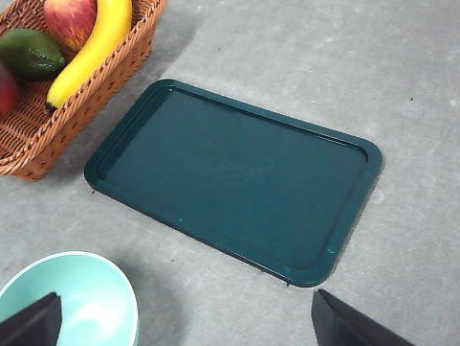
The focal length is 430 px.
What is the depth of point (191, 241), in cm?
39.8
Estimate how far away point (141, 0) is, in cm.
51.7
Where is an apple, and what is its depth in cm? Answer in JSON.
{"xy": [69, 13], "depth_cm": 49.9}
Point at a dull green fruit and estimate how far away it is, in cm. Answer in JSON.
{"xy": [30, 55], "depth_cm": 49.4}
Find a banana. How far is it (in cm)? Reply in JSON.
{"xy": [91, 40], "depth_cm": 48.4}
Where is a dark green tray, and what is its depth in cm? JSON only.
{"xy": [235, 178], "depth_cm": 42.2}
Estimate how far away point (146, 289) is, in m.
0.380
